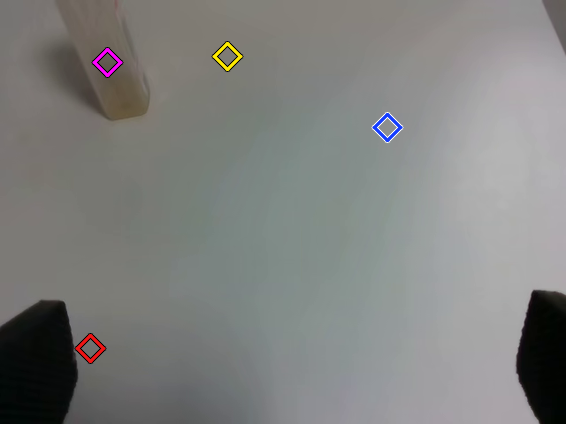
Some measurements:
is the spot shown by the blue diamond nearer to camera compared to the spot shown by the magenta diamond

No.

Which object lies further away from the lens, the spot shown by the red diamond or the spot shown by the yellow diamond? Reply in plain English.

The spot shown by the yellow diamond is further.

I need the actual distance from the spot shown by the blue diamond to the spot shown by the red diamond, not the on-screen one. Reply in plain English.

It's about 30.1 cm.

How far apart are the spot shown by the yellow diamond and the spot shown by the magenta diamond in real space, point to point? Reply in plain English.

Close to 14.1 cm.

